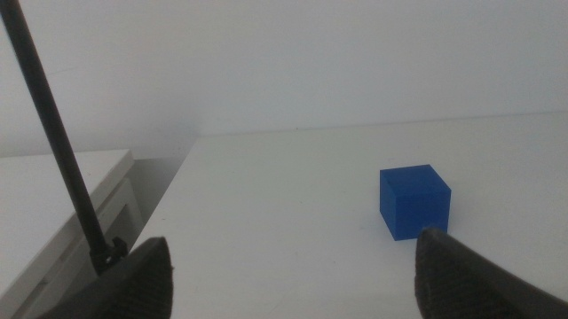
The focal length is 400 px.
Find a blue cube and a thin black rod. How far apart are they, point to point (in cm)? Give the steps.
Blue cube: at (414, 190), depth ≈ 36.6 cm
Thin black rod: at (12, 14), depth ≈ 36.3 cm
Gap in the image plane ≈ 39.8 cm
Depth gap = 36.6 − 36.3 = 0.3 cm
Straight-line distance = √(gap in the image plane² + depth gap²) = √(39.8² + 0.3²) = 39.8 cm
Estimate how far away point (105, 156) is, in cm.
63.4
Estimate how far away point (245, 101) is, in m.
0.63
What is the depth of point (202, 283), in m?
0.36
